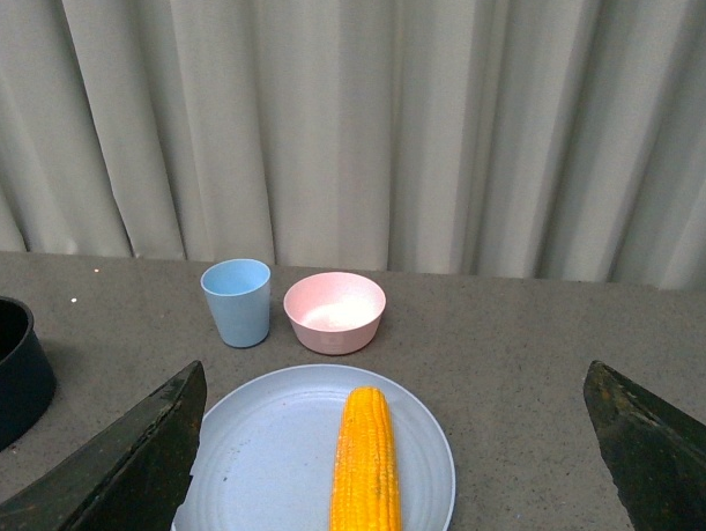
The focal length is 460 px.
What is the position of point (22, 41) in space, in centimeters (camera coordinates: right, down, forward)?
(-40.1, -27.2, 55.2)

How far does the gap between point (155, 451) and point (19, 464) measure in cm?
44.9

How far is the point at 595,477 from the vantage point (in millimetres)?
390

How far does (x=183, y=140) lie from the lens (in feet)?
2.053

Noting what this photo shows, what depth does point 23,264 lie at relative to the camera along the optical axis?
0.707 meters

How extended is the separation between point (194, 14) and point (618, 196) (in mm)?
572

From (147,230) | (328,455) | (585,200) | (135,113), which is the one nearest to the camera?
(328,455)

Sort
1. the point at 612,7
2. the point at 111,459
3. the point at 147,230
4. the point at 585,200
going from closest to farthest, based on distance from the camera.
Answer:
the point at 111,459 → the point at 612,7 → the point at 585,200 → the point at 147,230

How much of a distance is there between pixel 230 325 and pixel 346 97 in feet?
0.993

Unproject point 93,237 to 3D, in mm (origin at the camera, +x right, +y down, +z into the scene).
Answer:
(-409, -44, 715)

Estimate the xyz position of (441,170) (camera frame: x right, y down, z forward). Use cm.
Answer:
(11.8, -12.5, 61.2)

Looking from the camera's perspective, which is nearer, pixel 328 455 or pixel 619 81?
pixel 328 455

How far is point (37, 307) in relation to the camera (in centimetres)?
61.0

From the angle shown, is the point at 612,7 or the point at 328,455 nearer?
the point at 328,455

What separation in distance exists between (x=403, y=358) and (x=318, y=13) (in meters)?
0.399

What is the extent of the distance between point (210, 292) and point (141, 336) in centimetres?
13.9

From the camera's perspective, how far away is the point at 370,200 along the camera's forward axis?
64.1cm

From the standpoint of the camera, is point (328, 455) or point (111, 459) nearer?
point (111, 459)

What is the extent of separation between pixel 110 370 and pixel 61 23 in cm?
42.7

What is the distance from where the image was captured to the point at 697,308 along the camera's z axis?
0.604 metres

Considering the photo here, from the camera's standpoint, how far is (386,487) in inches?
12.98

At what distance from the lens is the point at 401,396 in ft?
1.428

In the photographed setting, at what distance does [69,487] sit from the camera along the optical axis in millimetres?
63
